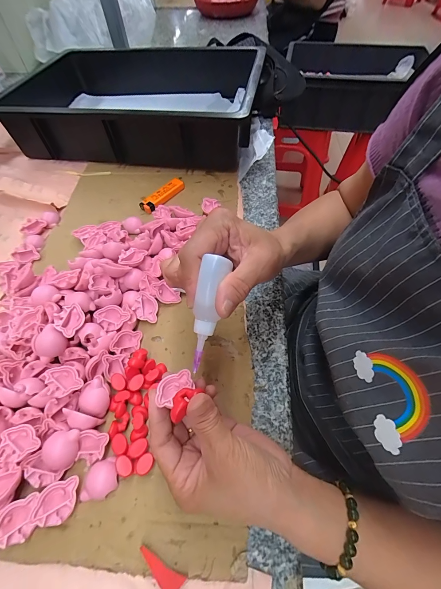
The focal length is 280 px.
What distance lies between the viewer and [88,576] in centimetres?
21.2

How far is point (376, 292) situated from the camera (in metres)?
0.22

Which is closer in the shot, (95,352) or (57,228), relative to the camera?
(95,352)

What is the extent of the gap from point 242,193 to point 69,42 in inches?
34.36

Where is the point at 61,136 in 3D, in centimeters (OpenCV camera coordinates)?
(-26.8, -26.6, 46.7)

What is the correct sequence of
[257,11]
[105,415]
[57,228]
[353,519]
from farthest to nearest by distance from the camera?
[257,11], [57,228], [105,415], [353,519]

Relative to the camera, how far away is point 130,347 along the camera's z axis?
0.989 ft

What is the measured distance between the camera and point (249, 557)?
216 mm

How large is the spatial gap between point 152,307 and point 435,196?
28.0 centimetres

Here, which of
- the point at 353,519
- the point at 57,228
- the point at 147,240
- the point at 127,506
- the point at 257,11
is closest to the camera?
the point at 353,519

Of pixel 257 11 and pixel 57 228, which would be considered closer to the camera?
pixel 57 228

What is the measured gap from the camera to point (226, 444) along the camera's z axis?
196 mm

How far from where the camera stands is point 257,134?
498mm

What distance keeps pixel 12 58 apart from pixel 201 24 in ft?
2.27

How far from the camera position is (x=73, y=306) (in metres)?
0.29

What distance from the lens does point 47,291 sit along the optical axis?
311 millimetres

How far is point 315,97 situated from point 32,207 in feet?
3.67

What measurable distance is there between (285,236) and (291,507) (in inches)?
8.69

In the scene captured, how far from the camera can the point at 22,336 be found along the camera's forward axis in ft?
0.91

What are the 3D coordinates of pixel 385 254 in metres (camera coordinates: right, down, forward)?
(0.127, -0.031, 0.213)

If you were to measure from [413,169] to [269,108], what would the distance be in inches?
20.95

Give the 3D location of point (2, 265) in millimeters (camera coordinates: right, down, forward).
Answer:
(-288, -38, 366)

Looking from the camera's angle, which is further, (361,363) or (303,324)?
(303,324)
